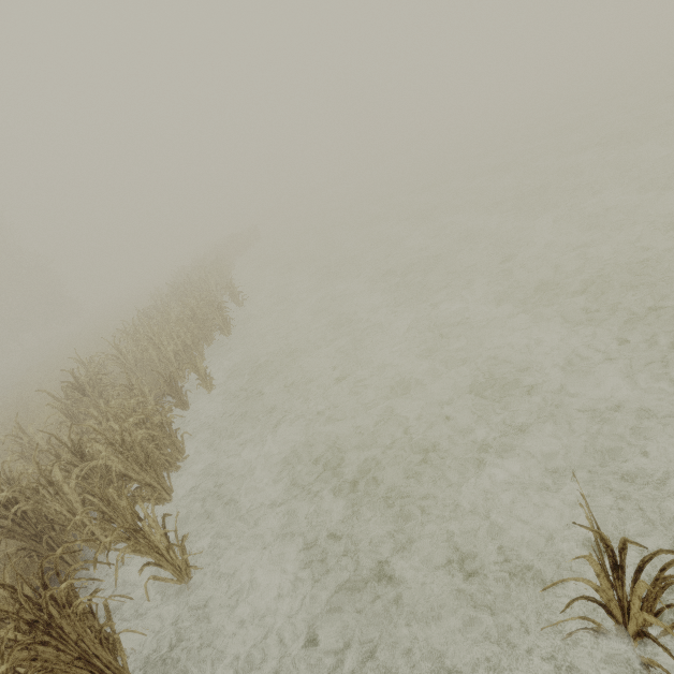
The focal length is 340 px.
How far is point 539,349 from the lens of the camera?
5908 millimetres

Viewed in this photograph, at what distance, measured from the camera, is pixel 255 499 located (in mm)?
5459

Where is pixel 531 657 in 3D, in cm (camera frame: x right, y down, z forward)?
(163, 268, 287)

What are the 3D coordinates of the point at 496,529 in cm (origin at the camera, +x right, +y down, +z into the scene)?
(178, 214, 381)

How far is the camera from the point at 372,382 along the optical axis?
720cm

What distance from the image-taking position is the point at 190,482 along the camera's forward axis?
637 cm

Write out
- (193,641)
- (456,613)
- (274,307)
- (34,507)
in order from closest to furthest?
1. (456,613)
2. (193,641)
3. (34,507)
4. (274,307)

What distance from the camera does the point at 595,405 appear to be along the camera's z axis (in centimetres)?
457

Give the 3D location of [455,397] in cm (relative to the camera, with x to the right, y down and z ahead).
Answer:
(201, 102, 580)

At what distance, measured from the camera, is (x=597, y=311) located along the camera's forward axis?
608cm

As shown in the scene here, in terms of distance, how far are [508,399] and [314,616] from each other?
3.86m

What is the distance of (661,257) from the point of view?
21.6 ft

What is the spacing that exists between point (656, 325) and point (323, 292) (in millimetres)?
10338

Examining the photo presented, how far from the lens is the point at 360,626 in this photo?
3486mm

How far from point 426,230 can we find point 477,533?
13.6 m

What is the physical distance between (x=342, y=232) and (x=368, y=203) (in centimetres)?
738

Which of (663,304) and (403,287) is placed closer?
(663,304)

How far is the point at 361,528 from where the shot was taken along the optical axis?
174 inches

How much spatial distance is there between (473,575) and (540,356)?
144 inches

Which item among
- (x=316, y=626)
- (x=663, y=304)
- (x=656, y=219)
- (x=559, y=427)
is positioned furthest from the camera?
(x=656, y=219)

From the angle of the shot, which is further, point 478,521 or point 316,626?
point 478,521

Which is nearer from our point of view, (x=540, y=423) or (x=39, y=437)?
(x=540, y=423)
